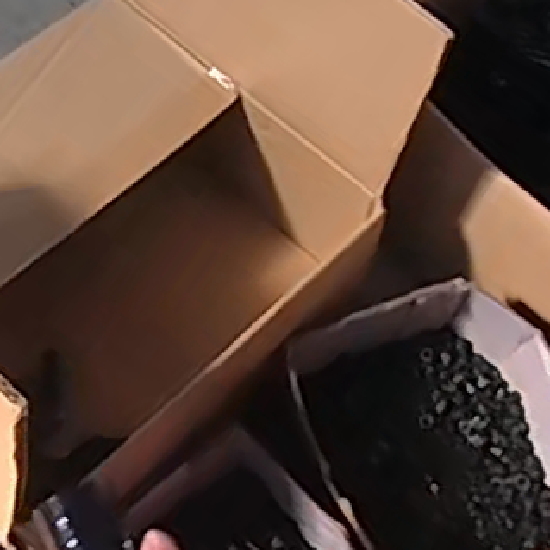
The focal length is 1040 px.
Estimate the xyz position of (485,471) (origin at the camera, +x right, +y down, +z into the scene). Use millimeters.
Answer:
(143, 133, 725)

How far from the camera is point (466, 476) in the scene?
0.73 meters

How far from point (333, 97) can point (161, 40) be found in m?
0.16

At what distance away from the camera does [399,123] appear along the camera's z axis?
2.090ft

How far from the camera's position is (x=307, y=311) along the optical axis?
2.163 ft

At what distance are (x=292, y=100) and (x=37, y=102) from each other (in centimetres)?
18.2

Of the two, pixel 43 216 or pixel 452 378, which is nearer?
pixel 43 216

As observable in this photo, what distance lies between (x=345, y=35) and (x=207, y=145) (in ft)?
0.64

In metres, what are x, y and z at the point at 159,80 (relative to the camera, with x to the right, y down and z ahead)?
(-0.083, -0.139, 0.734)

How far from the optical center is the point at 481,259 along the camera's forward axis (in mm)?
742

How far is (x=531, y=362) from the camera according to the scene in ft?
2.32

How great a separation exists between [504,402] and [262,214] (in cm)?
22.7

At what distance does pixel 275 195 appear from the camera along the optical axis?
0.80m

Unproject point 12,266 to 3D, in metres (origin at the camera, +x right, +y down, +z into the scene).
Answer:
(-0.169, -0.006, 0.665)

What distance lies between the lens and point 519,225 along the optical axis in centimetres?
71.3

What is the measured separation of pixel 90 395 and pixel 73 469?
51 mm

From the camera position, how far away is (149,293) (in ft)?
2.54

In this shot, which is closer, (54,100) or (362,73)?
(362,73)

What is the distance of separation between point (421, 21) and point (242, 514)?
1.115ft

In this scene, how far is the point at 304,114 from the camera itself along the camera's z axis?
68.9 cm
